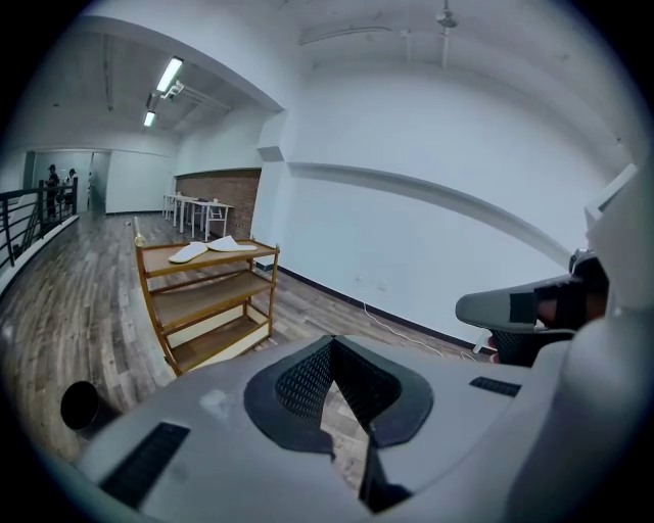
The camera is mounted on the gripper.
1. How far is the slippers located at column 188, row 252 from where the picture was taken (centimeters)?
The depth is 53.6 cm.
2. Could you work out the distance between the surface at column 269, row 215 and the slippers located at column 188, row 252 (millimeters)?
It comes to 1506 mm.
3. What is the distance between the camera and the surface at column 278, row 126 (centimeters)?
Somewhere near 148.7 cm.
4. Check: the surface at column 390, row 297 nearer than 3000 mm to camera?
yes
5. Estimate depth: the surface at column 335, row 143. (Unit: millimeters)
The surface at column 335, row 143 sits about 1446 mm away.
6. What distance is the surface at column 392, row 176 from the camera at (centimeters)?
Depth: 136.4 cm.
